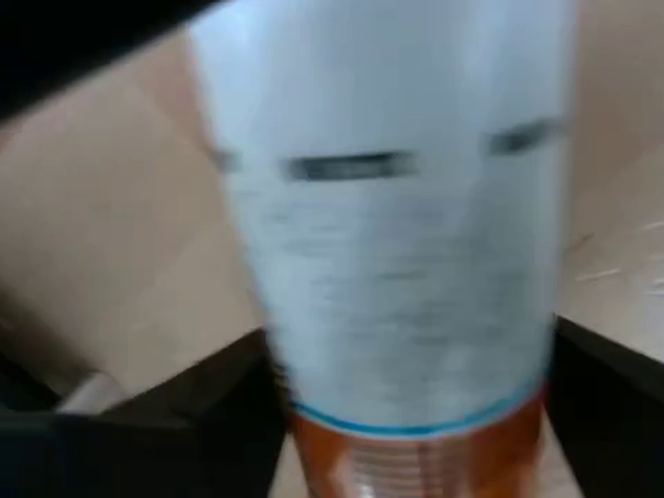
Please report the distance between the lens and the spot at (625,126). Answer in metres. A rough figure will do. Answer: Maybe 0.08 metres.
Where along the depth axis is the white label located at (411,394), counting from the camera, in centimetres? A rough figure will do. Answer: 7 centimetres from the camera.
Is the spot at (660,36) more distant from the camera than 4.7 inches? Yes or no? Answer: no
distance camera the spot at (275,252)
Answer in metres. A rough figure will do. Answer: 0.06 metres from the camera.
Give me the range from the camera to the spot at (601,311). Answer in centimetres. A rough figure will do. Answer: Estimated at 9 centimetres.
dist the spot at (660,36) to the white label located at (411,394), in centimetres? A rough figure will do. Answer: 7 centimetres or so.
